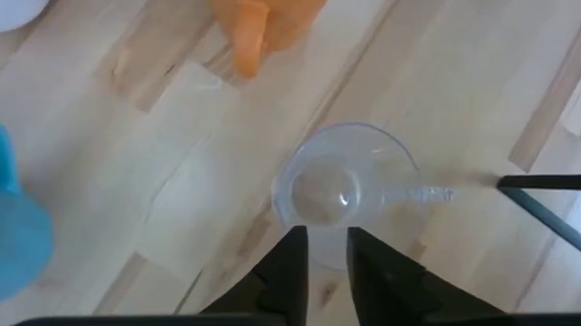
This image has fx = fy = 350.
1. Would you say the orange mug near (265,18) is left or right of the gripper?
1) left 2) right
1
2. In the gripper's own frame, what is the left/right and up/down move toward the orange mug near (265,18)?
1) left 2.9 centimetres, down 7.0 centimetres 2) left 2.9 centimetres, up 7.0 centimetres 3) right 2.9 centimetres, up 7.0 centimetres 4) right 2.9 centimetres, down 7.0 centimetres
2
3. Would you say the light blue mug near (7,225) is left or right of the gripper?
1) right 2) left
2
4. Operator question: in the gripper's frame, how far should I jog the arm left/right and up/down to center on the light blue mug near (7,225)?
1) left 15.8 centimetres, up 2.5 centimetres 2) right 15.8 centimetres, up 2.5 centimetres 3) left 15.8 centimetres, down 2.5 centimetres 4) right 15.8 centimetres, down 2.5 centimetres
3
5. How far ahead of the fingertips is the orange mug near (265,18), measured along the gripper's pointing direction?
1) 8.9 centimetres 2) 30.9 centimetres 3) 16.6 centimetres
1
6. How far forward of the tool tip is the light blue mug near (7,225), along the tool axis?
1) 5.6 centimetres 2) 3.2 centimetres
1
